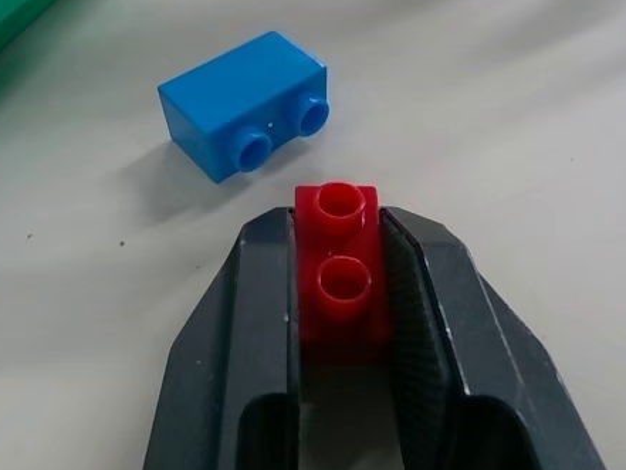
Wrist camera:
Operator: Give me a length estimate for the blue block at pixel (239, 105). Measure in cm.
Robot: 4
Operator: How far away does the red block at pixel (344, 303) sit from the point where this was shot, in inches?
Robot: 3
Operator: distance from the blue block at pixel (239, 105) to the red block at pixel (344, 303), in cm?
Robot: 5
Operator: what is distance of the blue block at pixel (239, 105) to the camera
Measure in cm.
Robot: 11
